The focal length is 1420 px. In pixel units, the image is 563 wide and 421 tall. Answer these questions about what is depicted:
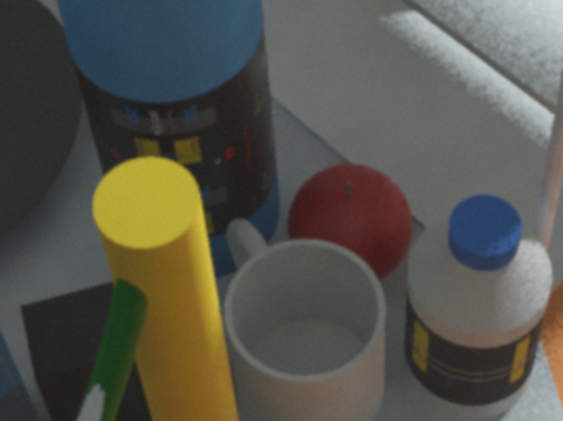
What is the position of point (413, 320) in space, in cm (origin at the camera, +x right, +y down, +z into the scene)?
(5.9, 4.9, 64.5)

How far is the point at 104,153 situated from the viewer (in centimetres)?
66.8

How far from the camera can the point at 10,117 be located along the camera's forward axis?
791mm

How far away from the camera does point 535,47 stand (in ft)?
1.939

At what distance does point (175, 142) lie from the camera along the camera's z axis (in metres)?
0.630

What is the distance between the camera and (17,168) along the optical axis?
76.5 centimetres

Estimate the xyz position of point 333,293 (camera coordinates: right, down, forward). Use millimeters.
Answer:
(25, 40, 688)

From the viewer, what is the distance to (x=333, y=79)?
2.607 feet

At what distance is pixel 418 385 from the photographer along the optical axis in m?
0.687

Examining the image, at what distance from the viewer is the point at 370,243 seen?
688 mm

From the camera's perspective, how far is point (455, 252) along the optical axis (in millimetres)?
602
